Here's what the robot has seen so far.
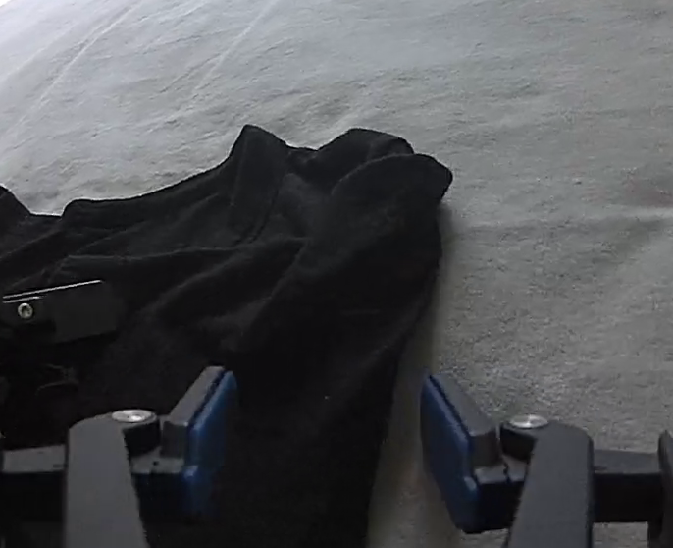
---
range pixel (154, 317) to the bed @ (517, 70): 174 mm
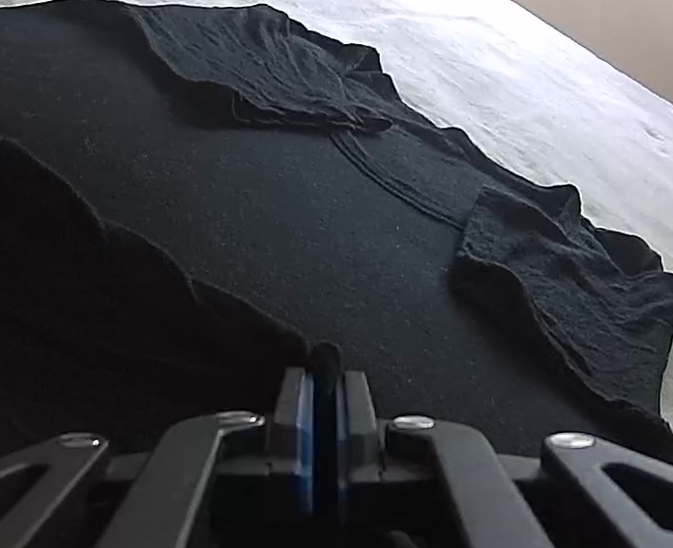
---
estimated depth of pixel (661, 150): 866 mm
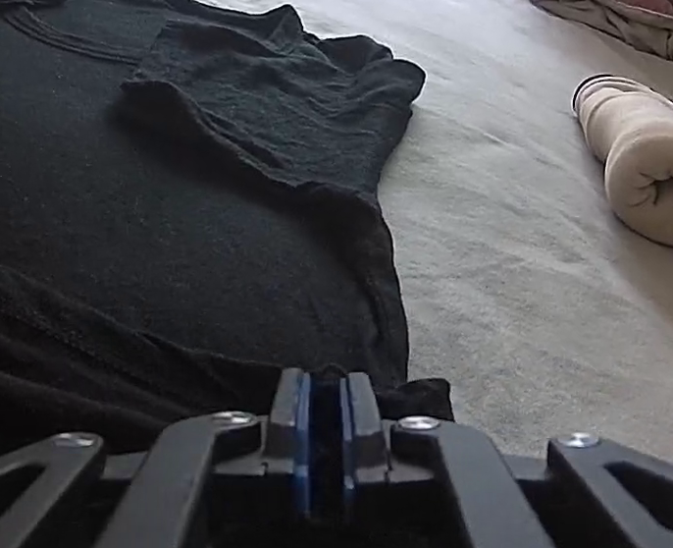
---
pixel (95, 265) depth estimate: 198 mm
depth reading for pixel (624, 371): 246 mm
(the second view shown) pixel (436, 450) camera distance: 91 mm
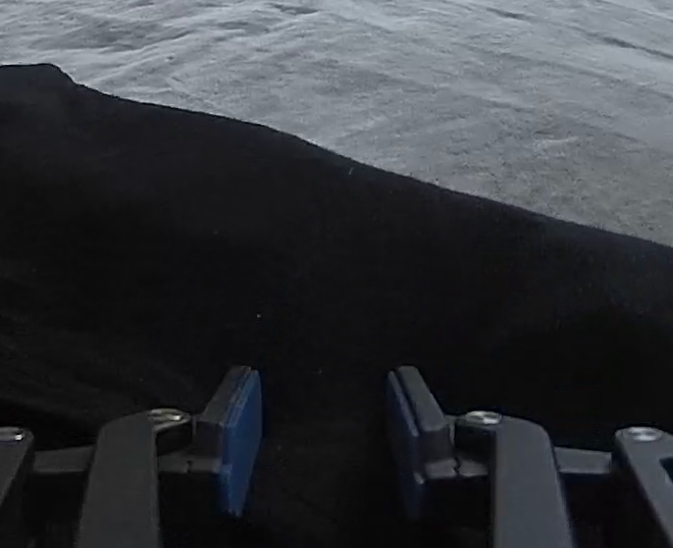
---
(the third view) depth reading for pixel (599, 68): 668 mm
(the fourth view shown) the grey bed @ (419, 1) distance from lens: 383 mm
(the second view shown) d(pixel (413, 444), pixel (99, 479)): 42 mm
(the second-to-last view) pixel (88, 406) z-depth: 149 mm
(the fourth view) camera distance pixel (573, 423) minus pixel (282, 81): -175 mm
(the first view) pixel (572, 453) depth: 90 mm
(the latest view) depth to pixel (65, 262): 170 mm
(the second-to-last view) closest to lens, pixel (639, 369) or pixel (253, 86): Pixel (639, 369)
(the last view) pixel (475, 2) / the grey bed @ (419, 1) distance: 32 mm
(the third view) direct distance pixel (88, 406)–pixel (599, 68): 648 mm
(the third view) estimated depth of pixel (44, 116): 258 mm
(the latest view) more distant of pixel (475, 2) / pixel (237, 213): Pixel (475, 2)
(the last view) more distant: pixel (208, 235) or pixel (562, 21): Pixel (562, 21)
